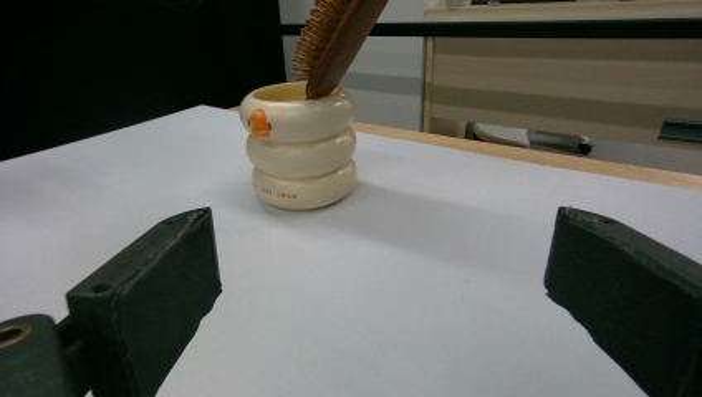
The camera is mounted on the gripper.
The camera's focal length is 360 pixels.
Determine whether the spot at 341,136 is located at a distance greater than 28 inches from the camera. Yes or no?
no

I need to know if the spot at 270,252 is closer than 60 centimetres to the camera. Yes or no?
yes

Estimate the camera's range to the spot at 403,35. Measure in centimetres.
around 112.6 centimetres

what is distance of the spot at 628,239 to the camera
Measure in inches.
around 2.9 inches

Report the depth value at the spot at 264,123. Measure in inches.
around 11.3 inches

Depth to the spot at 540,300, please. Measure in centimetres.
around 22.4 centimetres

